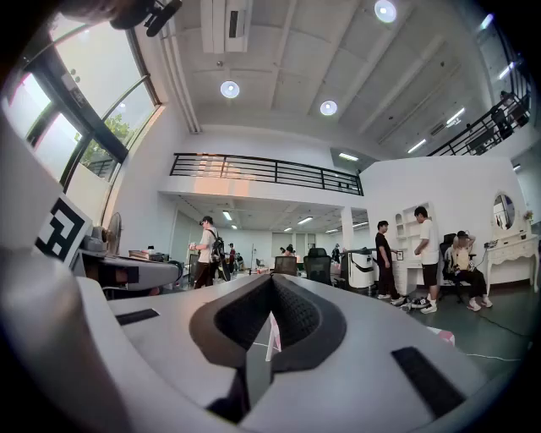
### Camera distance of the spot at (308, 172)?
approx. 384.7 centimeters

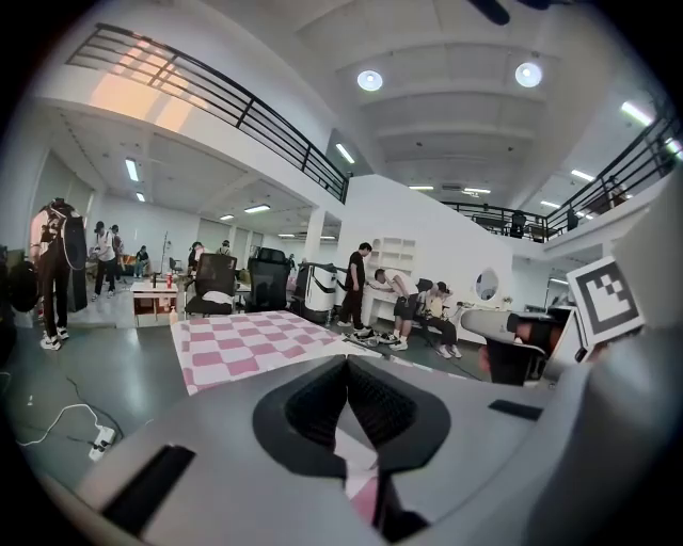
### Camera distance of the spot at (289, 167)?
approx. 250.4 centimeters

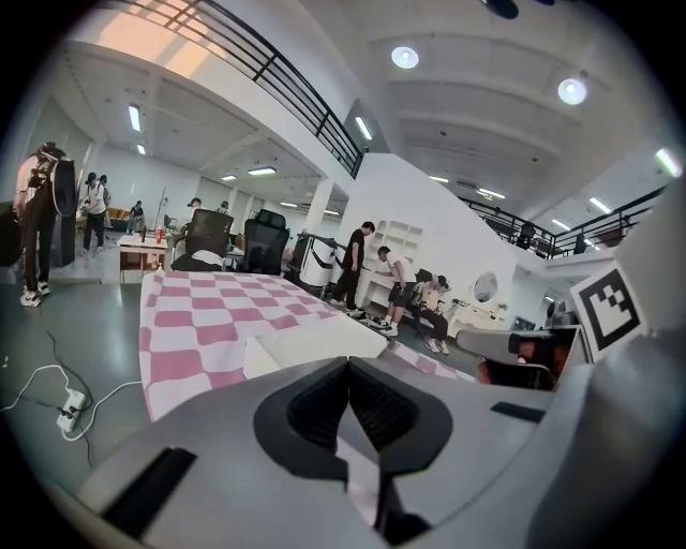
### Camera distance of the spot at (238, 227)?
approx. 521.3 centimeters

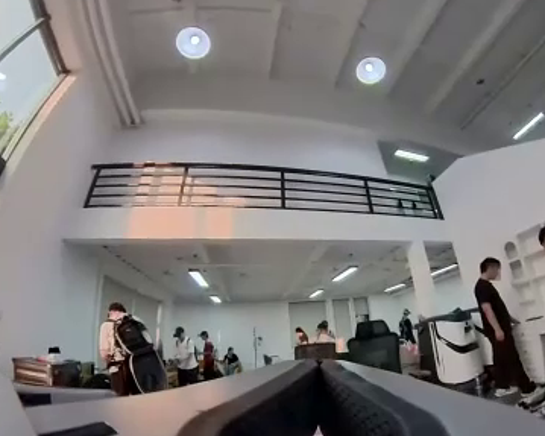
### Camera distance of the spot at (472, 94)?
approx. 414.5 centimeters

